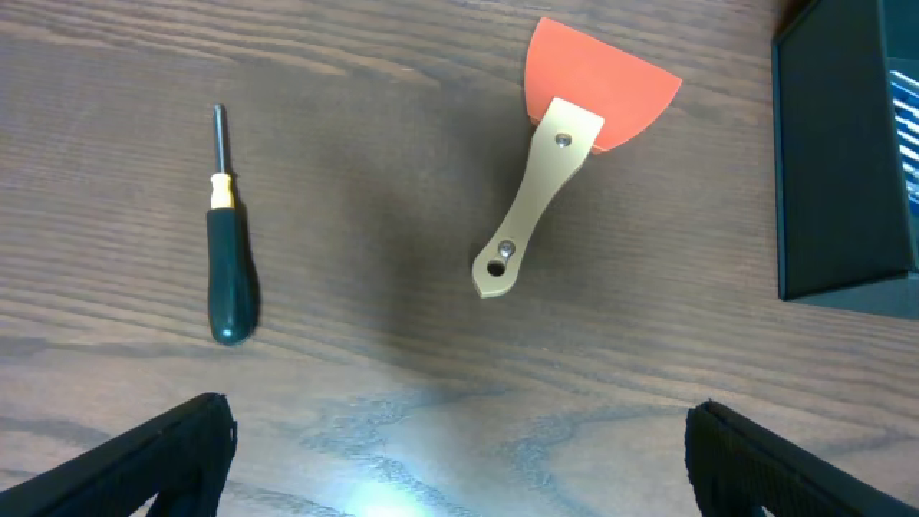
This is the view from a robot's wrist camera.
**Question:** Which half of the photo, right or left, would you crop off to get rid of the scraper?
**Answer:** right

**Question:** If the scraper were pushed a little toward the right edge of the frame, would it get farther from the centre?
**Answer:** yes

